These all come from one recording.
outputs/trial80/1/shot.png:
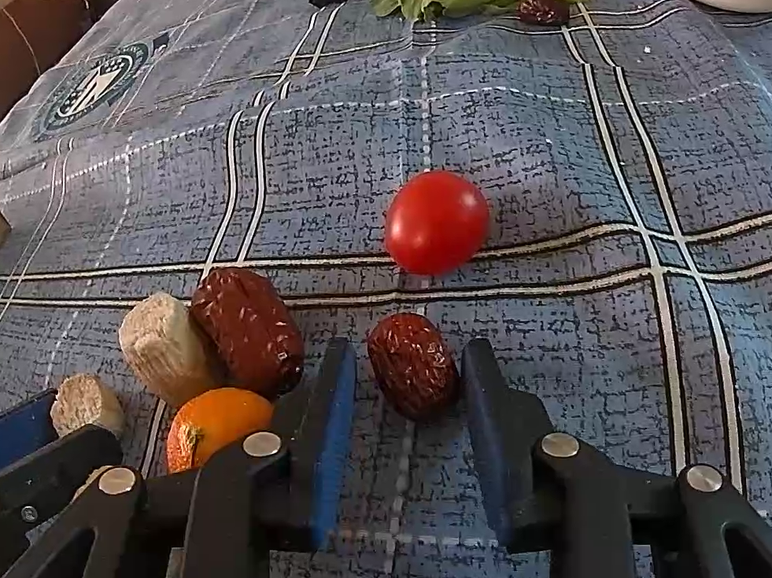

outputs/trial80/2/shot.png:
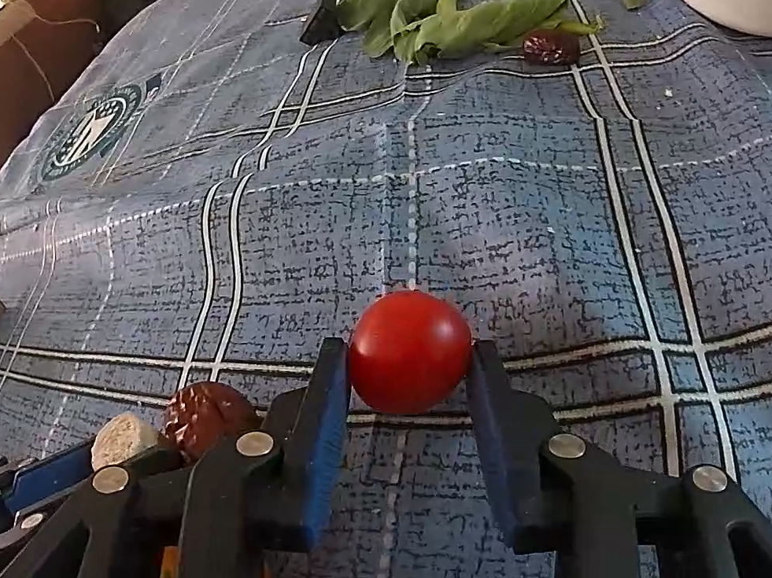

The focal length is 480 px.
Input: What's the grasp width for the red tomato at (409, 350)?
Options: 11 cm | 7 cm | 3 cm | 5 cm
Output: 3 cm
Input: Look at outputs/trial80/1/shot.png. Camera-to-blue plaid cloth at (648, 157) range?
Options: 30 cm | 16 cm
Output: 16 cm
